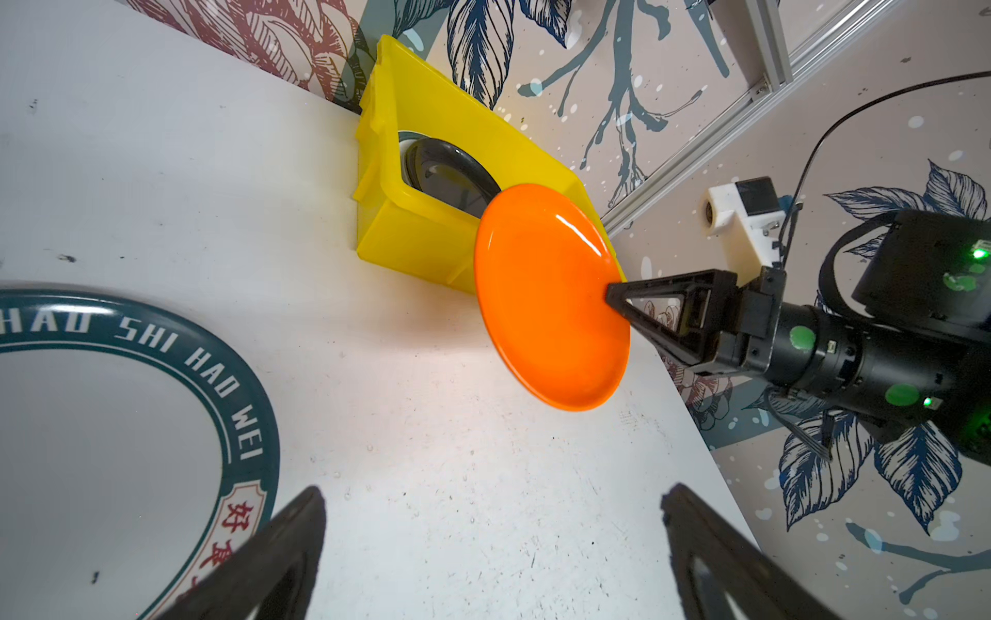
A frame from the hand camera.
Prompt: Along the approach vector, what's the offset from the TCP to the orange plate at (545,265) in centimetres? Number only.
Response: 17.2

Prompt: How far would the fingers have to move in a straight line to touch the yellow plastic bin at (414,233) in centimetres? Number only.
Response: 24.9

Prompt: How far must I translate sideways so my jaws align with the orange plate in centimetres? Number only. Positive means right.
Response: 3.7

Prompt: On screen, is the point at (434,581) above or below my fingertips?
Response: below

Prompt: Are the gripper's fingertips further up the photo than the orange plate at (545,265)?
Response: no

